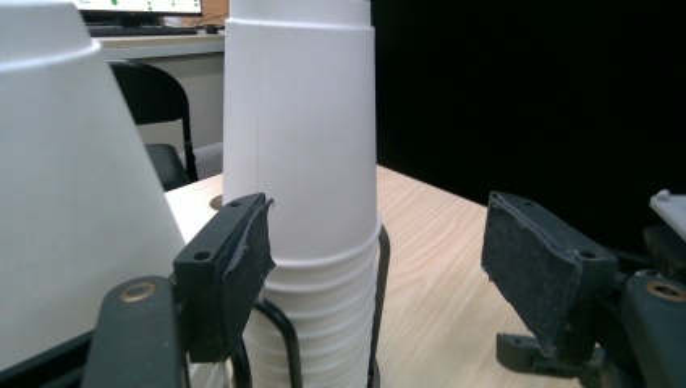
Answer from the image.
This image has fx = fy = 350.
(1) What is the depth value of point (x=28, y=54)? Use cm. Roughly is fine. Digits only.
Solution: 7
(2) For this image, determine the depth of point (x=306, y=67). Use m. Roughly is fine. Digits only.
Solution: 0.13
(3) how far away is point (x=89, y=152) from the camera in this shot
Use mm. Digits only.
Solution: 82
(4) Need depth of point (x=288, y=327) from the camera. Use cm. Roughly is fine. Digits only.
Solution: 16
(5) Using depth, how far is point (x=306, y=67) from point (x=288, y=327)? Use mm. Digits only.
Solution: 115
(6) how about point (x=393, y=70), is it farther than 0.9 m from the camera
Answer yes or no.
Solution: Yes.
